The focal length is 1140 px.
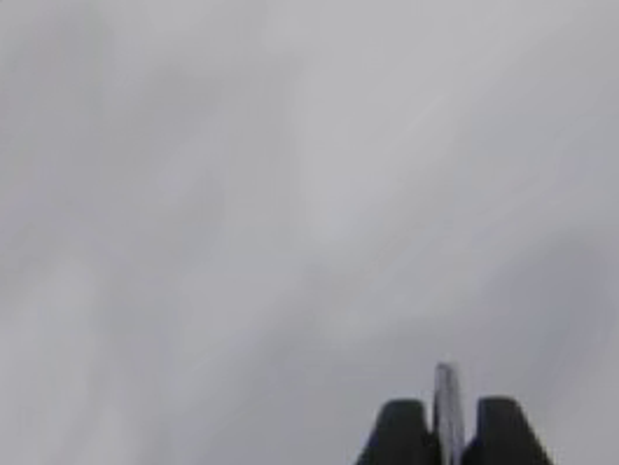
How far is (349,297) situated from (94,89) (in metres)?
0.210

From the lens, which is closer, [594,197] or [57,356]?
[594,197]

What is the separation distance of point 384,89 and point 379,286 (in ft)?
0.269

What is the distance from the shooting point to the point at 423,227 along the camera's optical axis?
0.367 m

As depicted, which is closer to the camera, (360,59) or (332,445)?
(332,445)

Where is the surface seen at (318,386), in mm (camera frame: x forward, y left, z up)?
(362, -3, -48)

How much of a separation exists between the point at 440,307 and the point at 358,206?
5.9 cm

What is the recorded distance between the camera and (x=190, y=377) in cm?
40.0

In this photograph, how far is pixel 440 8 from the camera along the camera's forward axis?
16.27 inches

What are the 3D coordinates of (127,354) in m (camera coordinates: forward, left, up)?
(0.428, 0.065, -0.044)

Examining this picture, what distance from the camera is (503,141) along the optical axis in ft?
1.194

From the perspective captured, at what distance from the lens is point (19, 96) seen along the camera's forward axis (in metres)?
0.570

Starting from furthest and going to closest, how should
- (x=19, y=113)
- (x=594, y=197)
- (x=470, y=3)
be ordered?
(x=19, y=113) → (x=470, y=3) → (x=594, y=197)

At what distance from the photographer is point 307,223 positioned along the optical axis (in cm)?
40.3

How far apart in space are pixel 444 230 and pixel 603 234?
0.186 ft

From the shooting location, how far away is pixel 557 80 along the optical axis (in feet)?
1.186

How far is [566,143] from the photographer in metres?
0.347

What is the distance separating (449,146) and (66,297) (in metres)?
0.175

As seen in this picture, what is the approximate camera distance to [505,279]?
1.104 ft

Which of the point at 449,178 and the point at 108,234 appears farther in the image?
the point at 108,234

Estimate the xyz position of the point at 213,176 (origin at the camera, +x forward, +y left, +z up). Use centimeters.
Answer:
(44.9, 3.6, 2.2)

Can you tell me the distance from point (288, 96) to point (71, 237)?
0.113 metres

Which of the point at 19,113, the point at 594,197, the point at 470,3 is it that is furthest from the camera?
the point at 19,113
